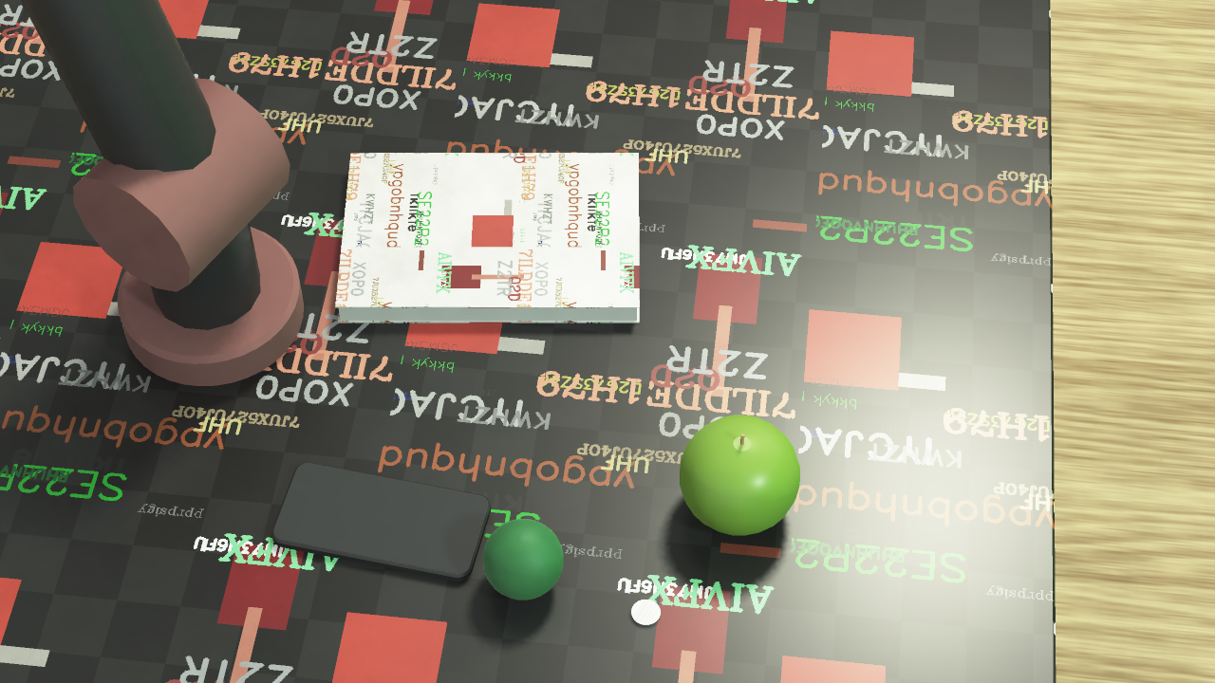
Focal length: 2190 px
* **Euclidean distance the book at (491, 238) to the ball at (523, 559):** 30 cm
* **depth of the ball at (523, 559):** 144 cm
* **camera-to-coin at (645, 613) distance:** 147 cm
